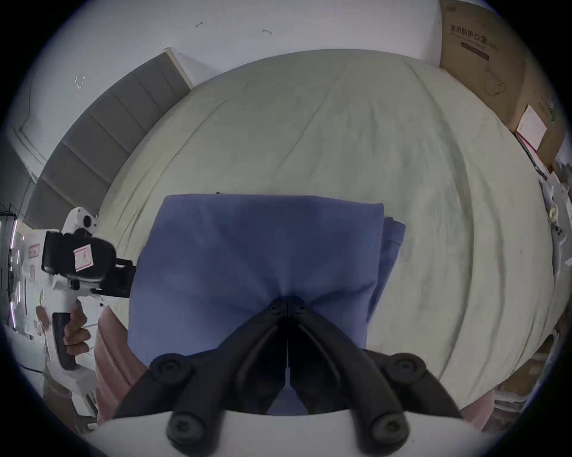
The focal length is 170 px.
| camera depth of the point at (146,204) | 23.8 cm |
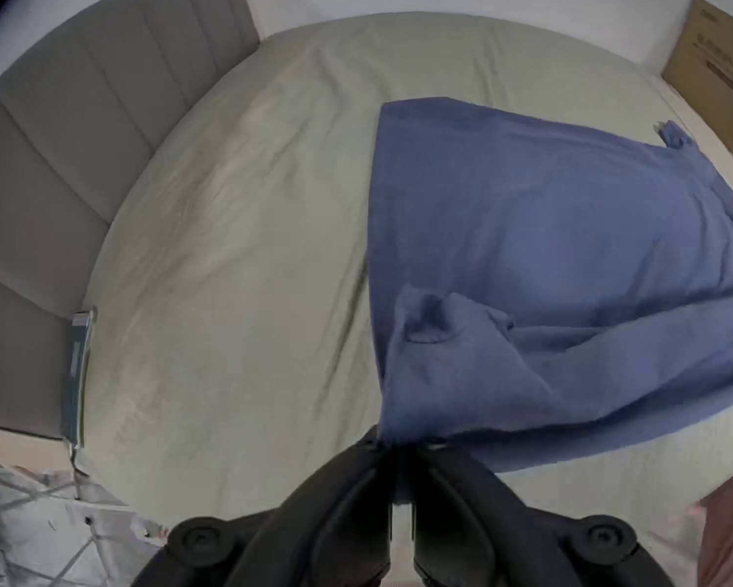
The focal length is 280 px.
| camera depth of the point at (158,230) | 27.5 cm |
